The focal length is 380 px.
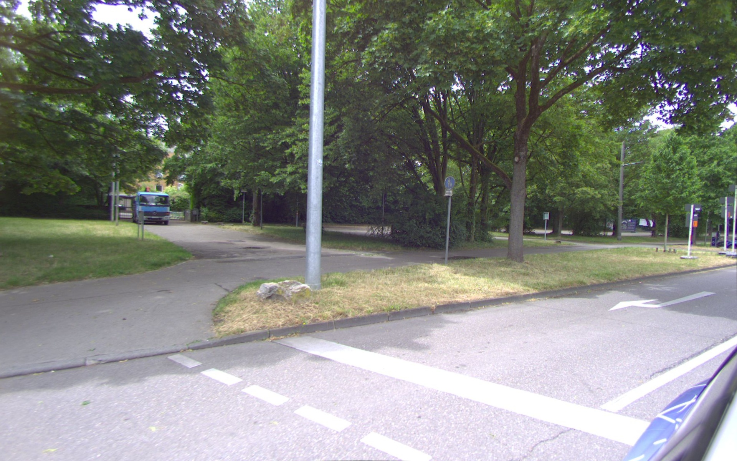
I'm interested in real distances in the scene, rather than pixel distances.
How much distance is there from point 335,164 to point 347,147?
6812mm

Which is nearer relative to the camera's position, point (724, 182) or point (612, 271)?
point (612, 271)

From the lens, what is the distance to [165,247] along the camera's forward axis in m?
13.5

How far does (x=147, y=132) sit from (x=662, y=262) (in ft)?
71.7

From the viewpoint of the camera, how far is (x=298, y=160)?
60.6 ft

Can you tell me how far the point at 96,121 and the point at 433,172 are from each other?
15.5 metres

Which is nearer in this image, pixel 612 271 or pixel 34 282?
pixel 34 282

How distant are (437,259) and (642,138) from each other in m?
36.8

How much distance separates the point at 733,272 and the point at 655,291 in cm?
761

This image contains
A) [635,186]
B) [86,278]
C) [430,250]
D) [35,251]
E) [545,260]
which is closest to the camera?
[86,278]

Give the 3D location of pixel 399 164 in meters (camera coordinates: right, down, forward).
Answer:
(1.70, -2.79, 18.05)

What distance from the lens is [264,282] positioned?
760cm

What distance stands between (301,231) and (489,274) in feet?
57.4

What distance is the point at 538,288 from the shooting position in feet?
28.6

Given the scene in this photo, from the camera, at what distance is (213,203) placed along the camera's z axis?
36.2 m

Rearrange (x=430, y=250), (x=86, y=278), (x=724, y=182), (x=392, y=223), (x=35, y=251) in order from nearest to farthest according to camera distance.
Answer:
(x=86, y=278) → (x=35, y=251) → (x=430, y=250) → (x=392, y=223) → (x=724, y=182)

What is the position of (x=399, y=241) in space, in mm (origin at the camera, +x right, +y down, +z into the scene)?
(1825, 775, 19450)

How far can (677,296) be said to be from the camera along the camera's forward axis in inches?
354

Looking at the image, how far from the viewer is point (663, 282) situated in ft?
36.3

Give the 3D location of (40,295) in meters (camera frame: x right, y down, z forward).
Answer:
(-5.53, 1.14, 6.52)

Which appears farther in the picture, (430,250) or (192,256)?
(430,250)

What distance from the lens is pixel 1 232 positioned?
16495mm

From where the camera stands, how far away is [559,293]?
29.5ft
